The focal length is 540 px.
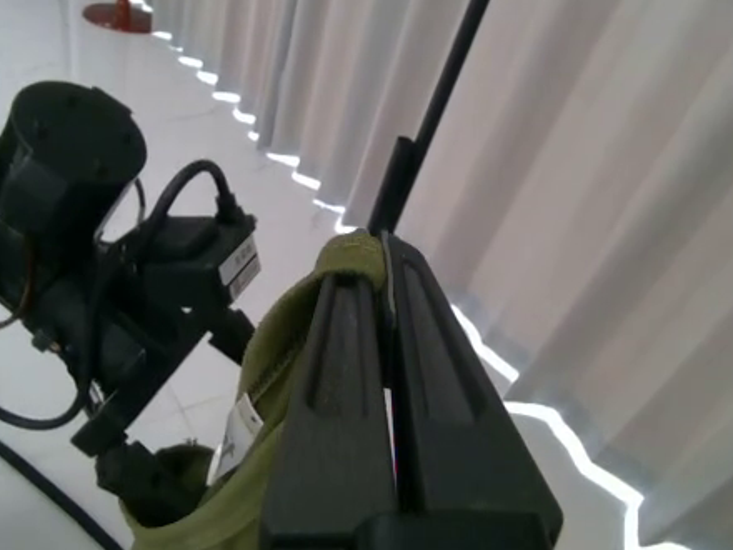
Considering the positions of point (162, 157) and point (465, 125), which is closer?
point (465, 125)

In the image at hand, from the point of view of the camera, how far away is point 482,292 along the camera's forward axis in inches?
60.13

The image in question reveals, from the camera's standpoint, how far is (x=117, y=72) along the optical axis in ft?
7.368

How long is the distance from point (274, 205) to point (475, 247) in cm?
69.3

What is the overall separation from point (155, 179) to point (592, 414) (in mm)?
1461

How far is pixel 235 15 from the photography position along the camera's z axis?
2134 mm

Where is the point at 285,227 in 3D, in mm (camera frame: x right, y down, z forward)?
(-258, -154, 1731)

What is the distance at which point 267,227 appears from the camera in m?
1.711

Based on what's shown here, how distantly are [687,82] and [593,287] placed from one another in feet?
1.440

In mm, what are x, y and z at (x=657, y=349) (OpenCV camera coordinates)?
(609, 155, 1176)

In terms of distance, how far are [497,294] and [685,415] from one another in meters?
0.504

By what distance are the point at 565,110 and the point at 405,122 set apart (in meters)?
0.490

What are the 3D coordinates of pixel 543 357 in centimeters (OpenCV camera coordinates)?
(42.9, 19.9, 134.6)

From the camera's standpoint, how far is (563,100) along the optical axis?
4.059 ft

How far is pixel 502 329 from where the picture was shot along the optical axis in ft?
4.840

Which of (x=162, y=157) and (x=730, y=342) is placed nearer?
(x=730, y=342)

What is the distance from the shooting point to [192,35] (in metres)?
2.408

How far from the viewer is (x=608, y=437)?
4.221ft

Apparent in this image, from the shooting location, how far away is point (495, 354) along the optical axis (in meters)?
1.498

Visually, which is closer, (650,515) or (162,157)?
(650,515)

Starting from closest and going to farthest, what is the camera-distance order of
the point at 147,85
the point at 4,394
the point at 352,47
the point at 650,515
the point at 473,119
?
the point at 4,394
the point at 650,515
the point at 473,119
the point at 352,47
the point at 147,85

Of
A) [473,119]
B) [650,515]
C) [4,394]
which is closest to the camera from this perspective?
[4,394]

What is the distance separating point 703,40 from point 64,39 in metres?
2.517
